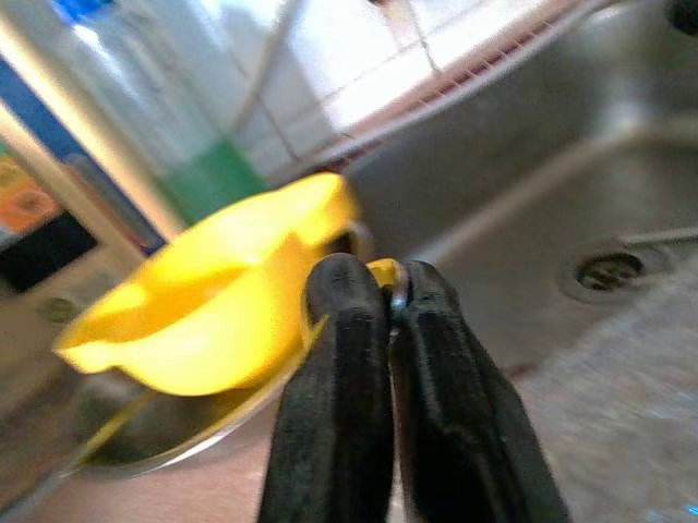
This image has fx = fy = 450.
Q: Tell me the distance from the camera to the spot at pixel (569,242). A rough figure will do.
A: 42 cm
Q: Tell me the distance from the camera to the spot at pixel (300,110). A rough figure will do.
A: 48 cm
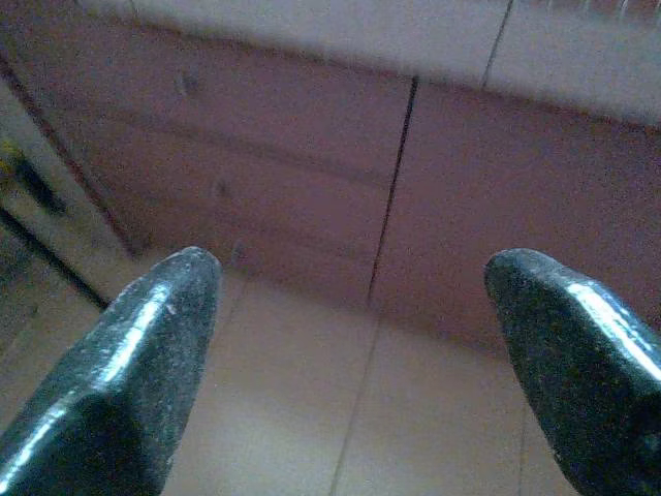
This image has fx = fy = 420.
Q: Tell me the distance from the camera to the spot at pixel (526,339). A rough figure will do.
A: 8 cm
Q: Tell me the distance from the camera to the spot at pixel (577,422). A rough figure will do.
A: 7 cm
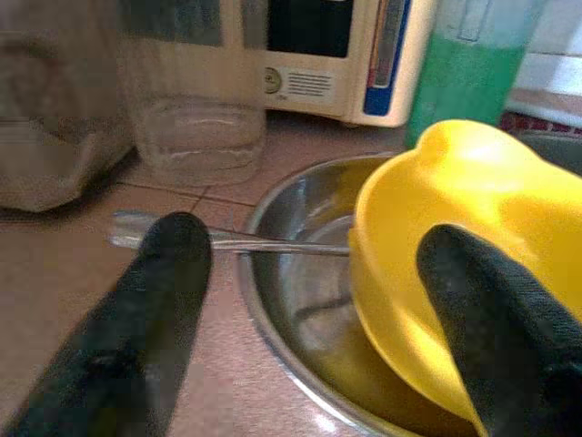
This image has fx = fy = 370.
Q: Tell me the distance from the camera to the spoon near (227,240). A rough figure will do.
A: 16 cm
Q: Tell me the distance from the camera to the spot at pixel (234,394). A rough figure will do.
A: 14 cm
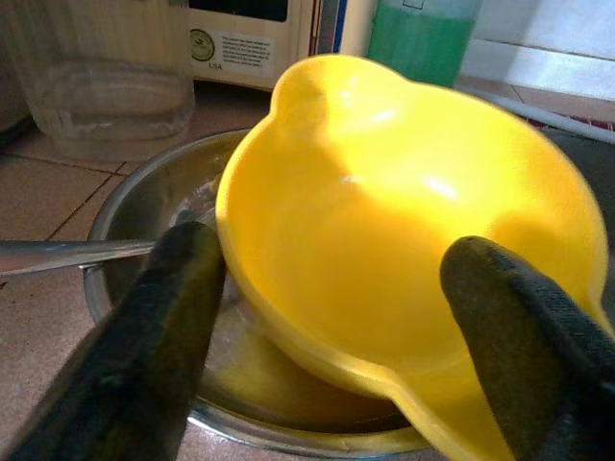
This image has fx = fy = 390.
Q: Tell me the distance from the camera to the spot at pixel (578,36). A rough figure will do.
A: 37 cm
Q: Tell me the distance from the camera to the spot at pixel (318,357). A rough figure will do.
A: 8 cm
